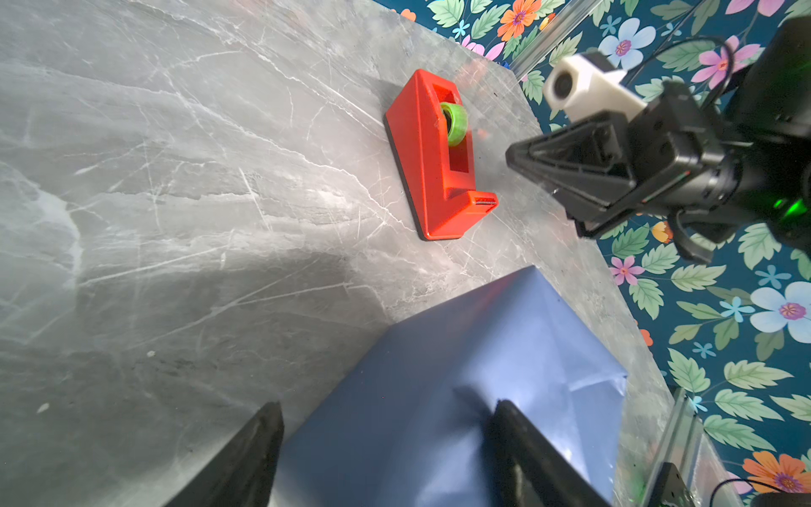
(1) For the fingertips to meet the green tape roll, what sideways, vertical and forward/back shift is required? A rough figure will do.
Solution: right: 67 millimetres, up: 73 millimetres, forward: 241 millimetres
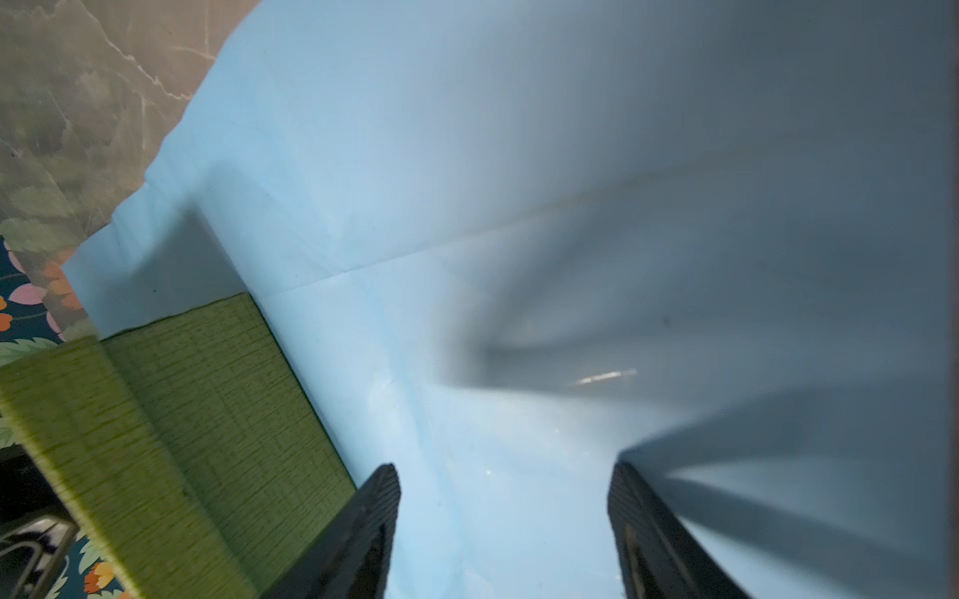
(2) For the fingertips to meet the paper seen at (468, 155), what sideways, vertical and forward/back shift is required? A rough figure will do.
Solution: left: 7 millimetres, up: 78 millimetres, forward: 26 millimetres
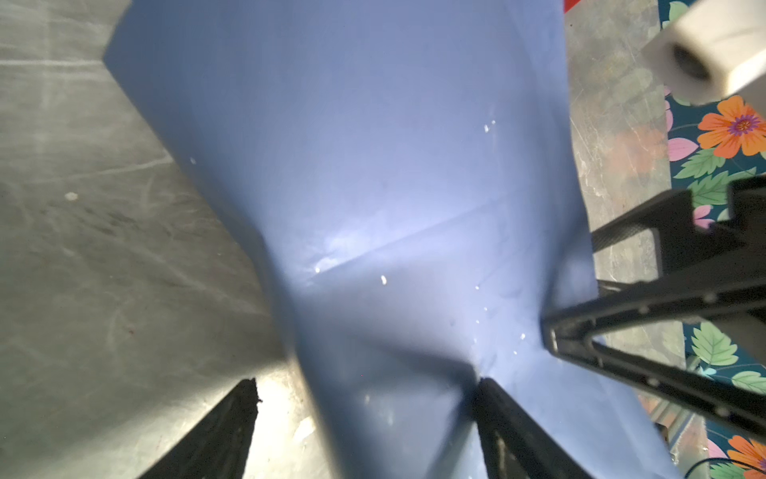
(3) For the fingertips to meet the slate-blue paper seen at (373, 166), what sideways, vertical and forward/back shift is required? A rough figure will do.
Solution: right: 2 millimetres, up: 73 millimetres, forward: 7 millimetres
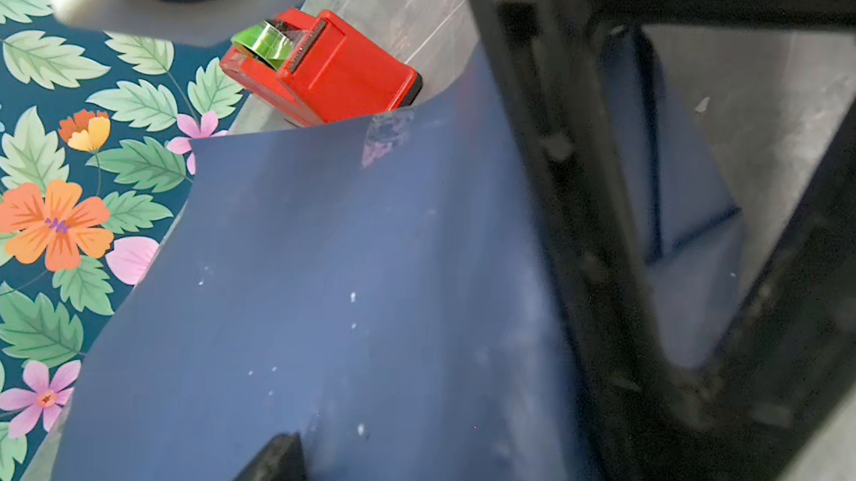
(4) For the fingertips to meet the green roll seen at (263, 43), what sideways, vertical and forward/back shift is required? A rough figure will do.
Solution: left: 137 millimetres, up: 17 millimetres, forward: 261 millimetres
